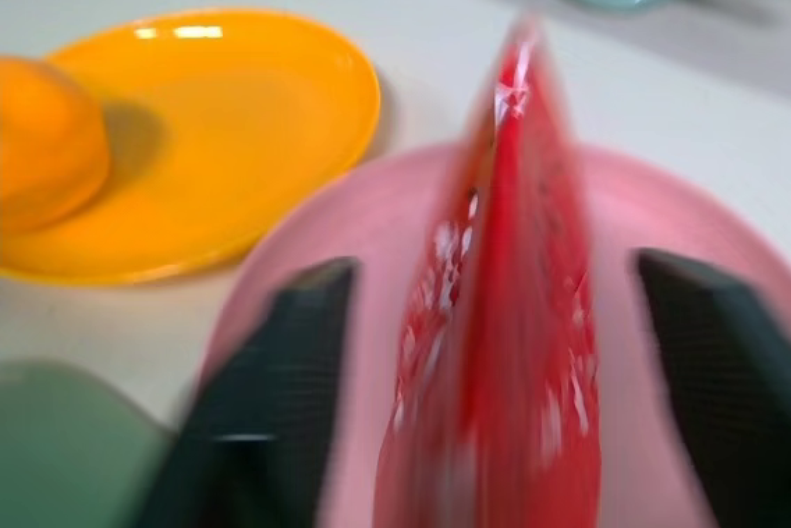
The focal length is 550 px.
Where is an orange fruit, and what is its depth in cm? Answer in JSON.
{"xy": [43, 141], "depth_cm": 21.1}
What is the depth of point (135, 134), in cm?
27.6
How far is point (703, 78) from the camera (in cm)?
31.2
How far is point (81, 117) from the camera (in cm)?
22.2
